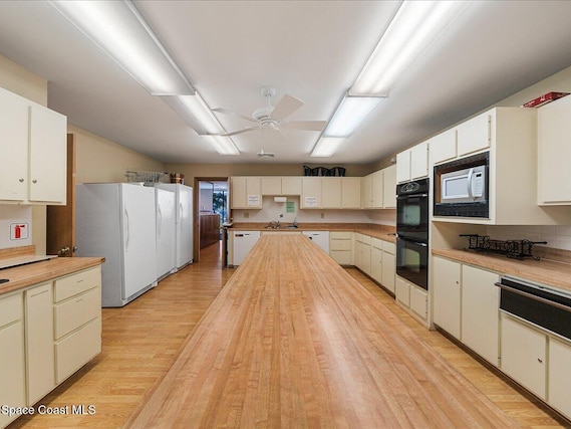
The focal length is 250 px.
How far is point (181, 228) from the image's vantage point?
5652 mm

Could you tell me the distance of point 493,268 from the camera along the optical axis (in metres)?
2.15

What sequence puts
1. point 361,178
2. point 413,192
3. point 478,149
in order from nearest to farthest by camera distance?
point 478,149 < point 413,192 < point 361,178

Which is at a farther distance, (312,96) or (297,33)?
(312,96)

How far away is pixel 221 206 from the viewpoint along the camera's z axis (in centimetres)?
1275

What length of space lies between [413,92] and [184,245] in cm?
526

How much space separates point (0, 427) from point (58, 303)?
2.32 ft

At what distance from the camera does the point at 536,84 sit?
2.47m

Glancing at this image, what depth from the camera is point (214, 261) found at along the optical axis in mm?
6688

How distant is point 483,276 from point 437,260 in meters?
0.67

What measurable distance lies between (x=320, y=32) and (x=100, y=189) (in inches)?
137

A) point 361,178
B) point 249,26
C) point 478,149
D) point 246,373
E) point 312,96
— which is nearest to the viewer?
point 246,373

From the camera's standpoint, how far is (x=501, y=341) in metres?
2.09

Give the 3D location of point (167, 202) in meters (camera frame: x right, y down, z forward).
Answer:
(-2.37, -0.24, 5.04)

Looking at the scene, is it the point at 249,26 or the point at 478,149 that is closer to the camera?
the point at 249,26

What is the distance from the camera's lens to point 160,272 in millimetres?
4799

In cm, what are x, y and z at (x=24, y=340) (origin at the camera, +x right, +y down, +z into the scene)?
(-169, 81, 161)

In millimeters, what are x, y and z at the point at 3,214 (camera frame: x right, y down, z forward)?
(-2365, 0, 2093)

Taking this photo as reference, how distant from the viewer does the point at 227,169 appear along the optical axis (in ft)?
22.0

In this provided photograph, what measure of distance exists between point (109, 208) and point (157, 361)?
2.31 meters

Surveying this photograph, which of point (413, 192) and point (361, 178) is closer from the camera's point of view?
point (413, 192)

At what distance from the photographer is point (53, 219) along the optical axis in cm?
267

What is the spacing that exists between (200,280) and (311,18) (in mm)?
4536
